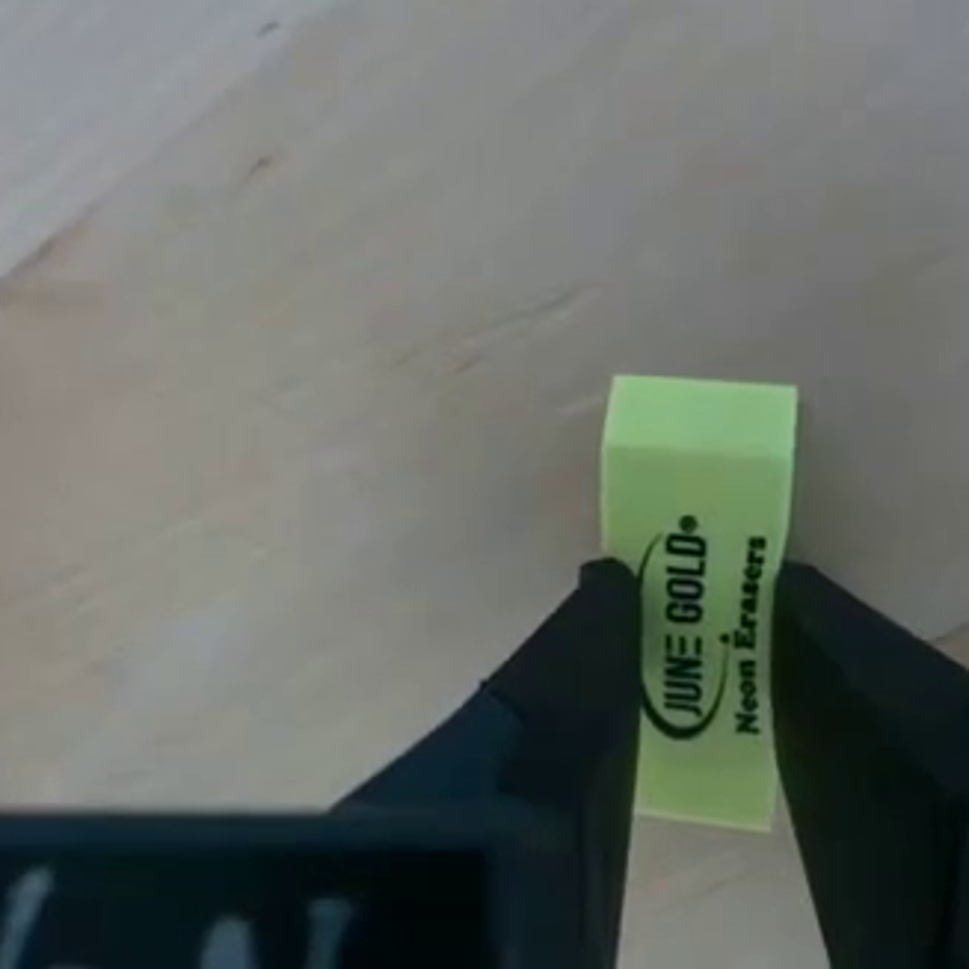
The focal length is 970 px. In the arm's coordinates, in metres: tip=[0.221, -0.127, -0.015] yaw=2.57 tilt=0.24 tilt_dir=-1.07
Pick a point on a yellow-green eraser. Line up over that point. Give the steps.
Yellow-green eraser: pixel (700, 508)
Where the gripper would land: (712, 603)
Gap right in the picture ~ 0.000 m
Gap up in the picture ~ 0.013 m
Picture right, in the arm's axes = (cos(yaw), sin(yaw)) = (cos(2.57), sin(2.57)) = (-0.841, 0.541)
Picture up, in the arm's axes = (-sin(yaw), cos(yaw)) = (-0.541, -0.841)
Move = gap right * picture right + gap up * picture up = 0.000 * (-0.841, 0.541) + 0.013 * (-0.541, -0.841) = (-0.007, -0.011) m
Target = tip + move = (0.221, -0.127) + (-0.007, -0.011) = (0.214, -0.138) m
Distance to move = sqrt((-0.007)**2 + (-0.011)**2) = 0.013 m
Lined up before the move (within 0.02 m)? 0.013 < 0.02, so yes
